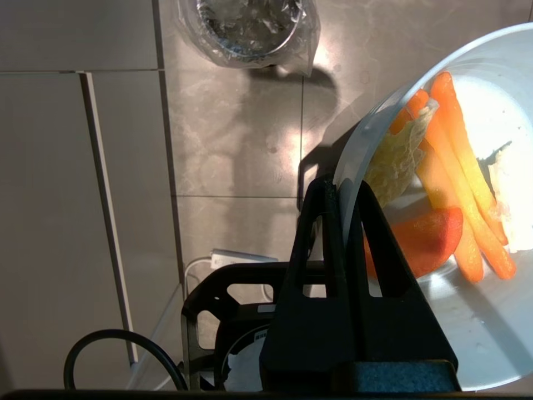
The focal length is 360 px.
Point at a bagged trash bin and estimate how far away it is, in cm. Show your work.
Position in the image: (251, 34)
Edges: (184, 38), (318, 38)
Apparent span = 318 − 184 = 134 px
True span ≈ 25.9 cm
Distance = focal length × true span / apparent span = 360 × 25.9 / 134 = 69.6 cm
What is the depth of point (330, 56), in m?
0.95
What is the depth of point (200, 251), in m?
1.14
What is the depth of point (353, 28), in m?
0.93
